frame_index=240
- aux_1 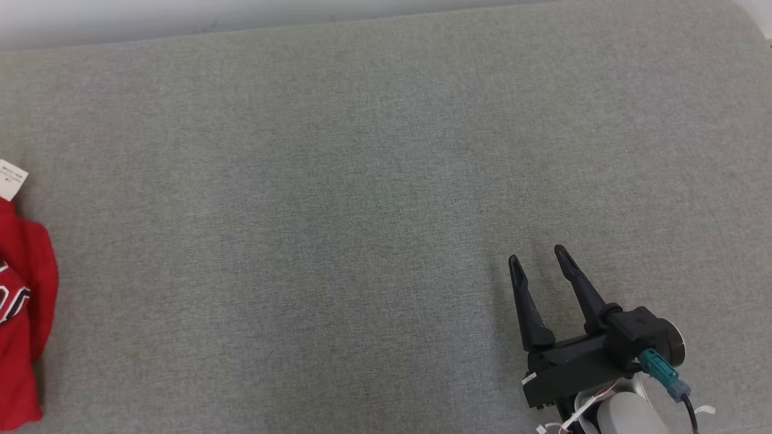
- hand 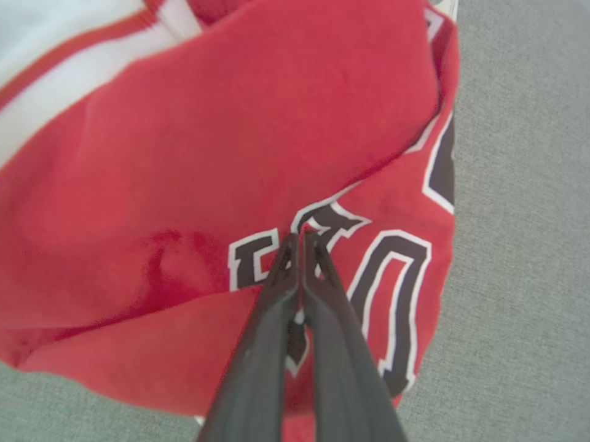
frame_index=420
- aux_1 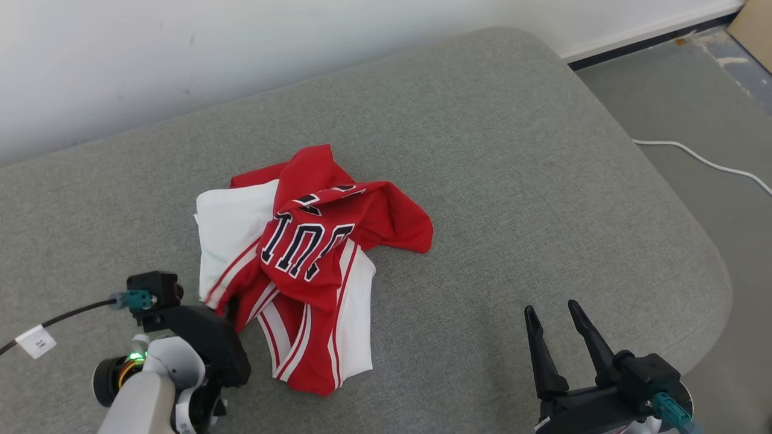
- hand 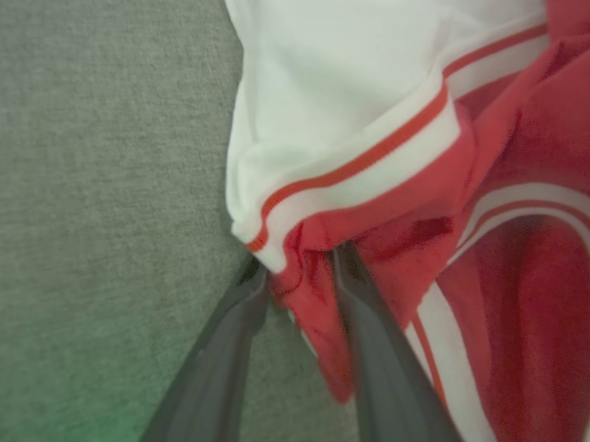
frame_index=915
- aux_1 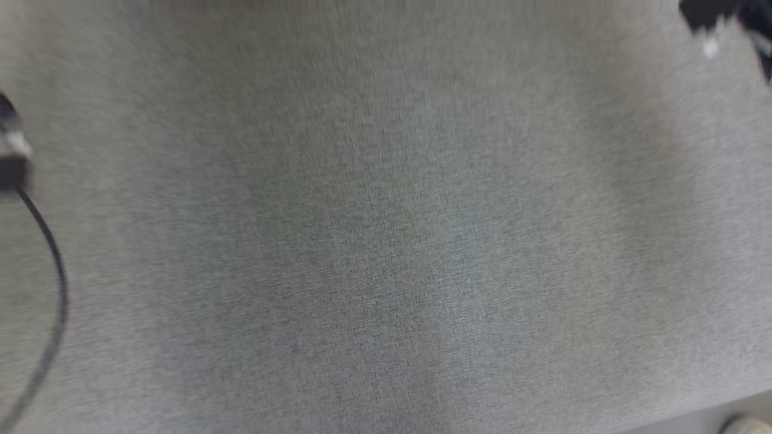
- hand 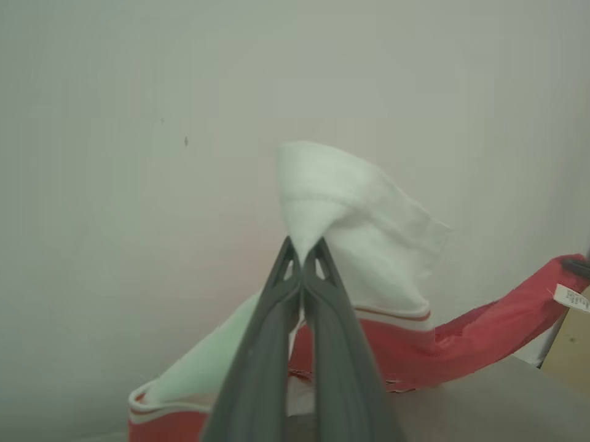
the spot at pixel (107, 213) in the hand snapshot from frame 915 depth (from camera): 320 millimeters
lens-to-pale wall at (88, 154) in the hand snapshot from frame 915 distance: 301 millimeters
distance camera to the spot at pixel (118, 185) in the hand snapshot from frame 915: 320 millimeters
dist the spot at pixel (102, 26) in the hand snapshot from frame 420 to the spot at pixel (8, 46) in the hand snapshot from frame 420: 24 millimeters
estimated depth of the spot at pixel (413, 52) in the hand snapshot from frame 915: 456 millimeters
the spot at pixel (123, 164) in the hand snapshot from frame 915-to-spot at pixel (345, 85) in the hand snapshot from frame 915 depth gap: 102 millimeters
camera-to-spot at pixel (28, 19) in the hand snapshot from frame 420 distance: 77 millimeters
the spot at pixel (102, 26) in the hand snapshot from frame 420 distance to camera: 84 millimeters
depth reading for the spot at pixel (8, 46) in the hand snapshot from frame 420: 74 millimeters
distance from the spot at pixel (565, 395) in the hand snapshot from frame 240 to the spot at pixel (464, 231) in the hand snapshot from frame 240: 134 millimeters
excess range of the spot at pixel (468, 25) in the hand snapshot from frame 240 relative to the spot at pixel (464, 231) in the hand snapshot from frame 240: 32 millimeters
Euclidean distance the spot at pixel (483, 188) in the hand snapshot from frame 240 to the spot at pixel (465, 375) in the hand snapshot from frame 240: 116 millimeters
